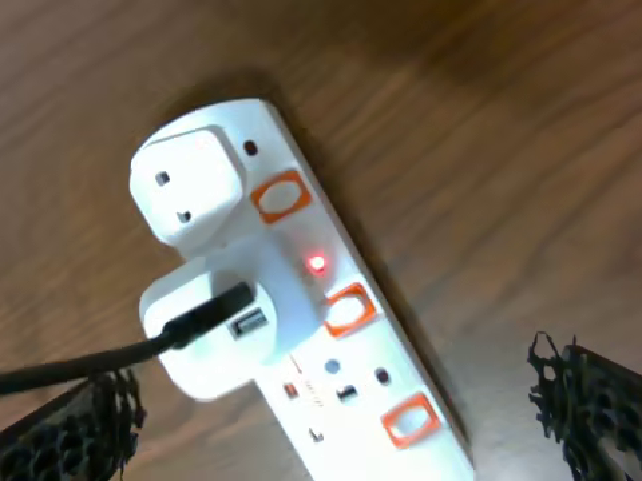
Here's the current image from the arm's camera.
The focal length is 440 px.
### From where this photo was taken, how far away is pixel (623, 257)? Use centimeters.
17.8 cm

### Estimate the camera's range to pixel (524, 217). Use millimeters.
184 mm

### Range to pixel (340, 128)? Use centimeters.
19.4 cm

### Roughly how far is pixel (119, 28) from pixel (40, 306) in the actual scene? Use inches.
6.2 in

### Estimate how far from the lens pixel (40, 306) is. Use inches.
9.6 in

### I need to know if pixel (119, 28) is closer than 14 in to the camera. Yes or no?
Yes

